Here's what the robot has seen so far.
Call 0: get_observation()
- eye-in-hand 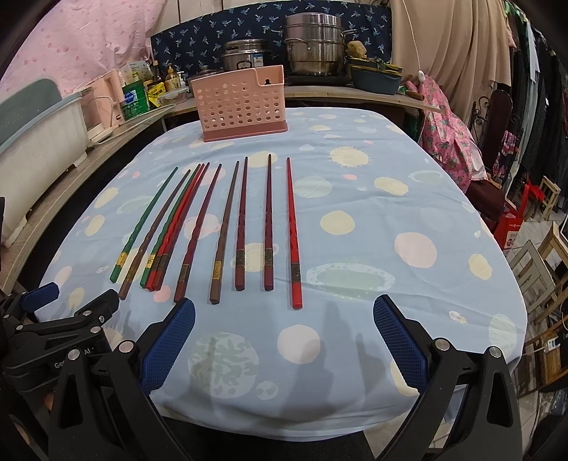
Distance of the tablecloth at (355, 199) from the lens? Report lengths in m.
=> 0.243
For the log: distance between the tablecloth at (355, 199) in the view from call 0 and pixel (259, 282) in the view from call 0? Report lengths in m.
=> 0.146
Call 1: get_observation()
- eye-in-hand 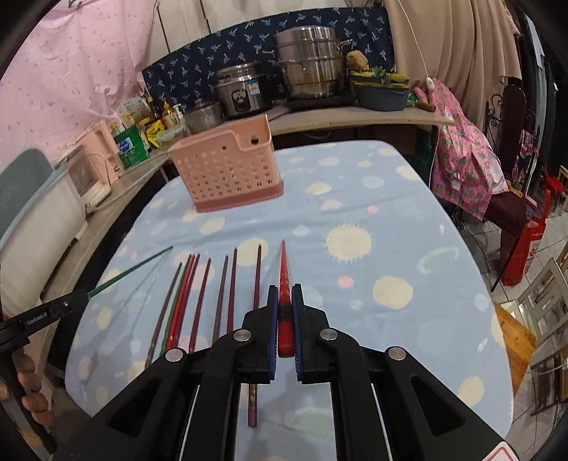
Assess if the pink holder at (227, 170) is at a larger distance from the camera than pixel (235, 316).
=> yes
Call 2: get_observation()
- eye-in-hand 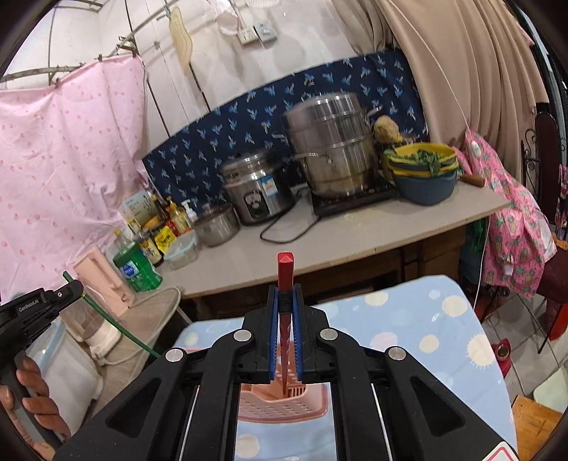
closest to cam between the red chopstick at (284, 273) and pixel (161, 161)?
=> red chopstick at (284, 273)
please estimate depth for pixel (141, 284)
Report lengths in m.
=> 0.660
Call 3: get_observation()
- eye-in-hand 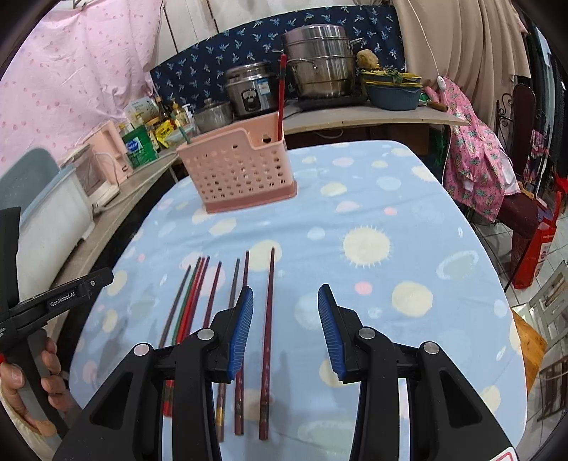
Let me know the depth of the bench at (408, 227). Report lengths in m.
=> 0.272
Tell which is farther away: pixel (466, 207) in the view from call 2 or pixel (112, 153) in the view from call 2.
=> pixel (112, 153) in the view from call 2
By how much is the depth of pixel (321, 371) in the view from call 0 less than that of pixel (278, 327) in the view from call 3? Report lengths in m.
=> 0.096
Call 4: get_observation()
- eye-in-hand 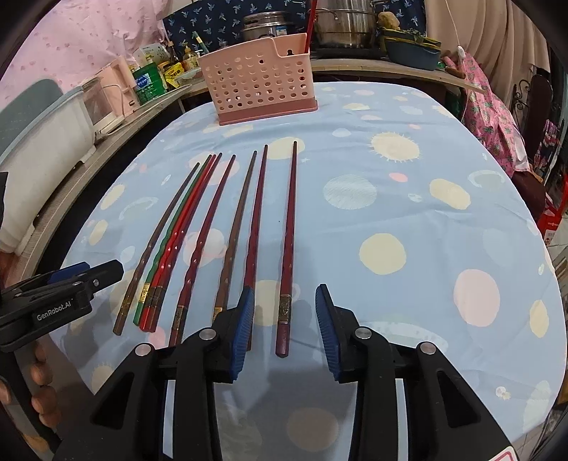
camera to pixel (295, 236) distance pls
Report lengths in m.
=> 0.173
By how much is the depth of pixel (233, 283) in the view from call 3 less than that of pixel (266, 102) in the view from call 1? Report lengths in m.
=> 0.595
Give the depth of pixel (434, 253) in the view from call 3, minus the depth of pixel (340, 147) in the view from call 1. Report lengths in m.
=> -0.285
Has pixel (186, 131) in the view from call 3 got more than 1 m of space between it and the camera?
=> no
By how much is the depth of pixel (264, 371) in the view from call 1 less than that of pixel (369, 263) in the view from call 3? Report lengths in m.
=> 0.190
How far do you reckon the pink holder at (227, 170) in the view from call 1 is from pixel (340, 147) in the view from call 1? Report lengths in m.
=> 0.309
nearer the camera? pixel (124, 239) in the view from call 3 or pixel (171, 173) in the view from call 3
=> pixel (124, 239) in the view from call 3
